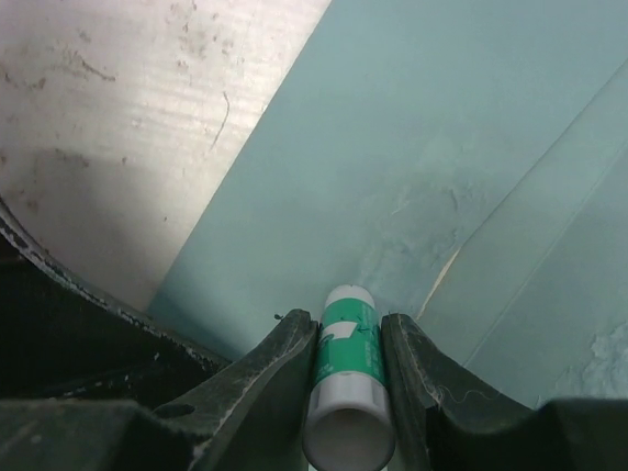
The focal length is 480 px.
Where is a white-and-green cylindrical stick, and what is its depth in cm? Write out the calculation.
Pixel: (345, 368)
Edge pixels: (312, 382), (385, 382)
Span in the image = 385 − 312 = 73 px
Physical span ≈ 1.7 cm
Distance = focal length × physical span ÷ span in the image = 480 × 1.7 ÷ 73 = 11.2 cm
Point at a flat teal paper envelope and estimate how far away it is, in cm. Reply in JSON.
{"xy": [511, 142], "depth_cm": 16.6}
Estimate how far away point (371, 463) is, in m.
0.10
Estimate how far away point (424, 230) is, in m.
0.17
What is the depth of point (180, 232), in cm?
17.2
